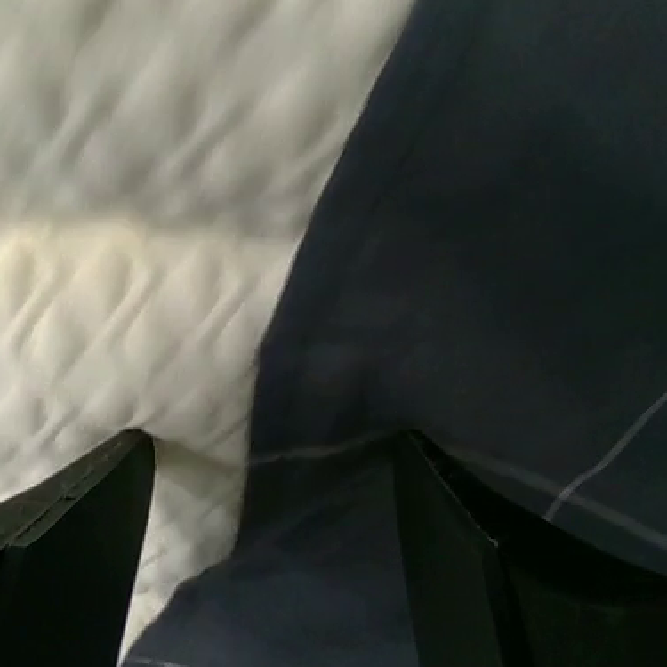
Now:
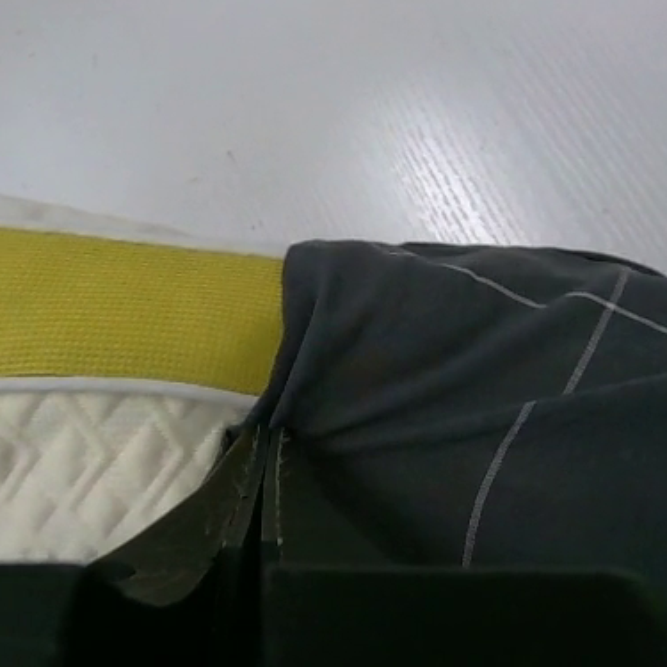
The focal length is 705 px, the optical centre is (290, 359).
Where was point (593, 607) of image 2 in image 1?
on the gripper
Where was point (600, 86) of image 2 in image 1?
out of view
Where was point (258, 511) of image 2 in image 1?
on the gripper
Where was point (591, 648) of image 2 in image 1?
on the gripper
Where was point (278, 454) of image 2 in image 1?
on the gripper
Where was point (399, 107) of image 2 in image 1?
out of view
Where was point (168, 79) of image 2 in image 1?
out of view
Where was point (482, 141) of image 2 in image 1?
out of view
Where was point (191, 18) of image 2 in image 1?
out of view
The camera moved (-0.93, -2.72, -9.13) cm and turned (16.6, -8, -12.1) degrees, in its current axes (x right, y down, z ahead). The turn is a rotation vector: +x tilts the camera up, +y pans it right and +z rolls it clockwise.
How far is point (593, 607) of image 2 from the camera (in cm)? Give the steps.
In image 1: it moves with the camera, so can't triangulate
Depth by eye ≈ 3.3 cm
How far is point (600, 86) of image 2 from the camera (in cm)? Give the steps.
In image 1: out of view, so can't triangulate
Depth by eye ≈ 31.0 cm
